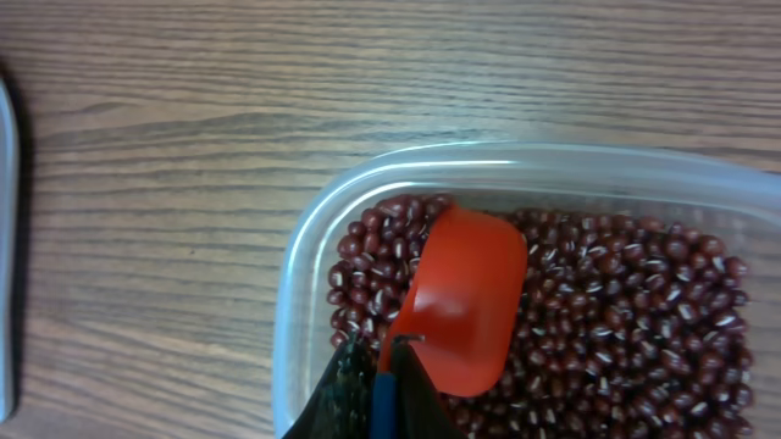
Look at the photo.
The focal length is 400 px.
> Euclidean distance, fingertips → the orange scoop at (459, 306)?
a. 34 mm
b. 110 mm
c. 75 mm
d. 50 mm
a.
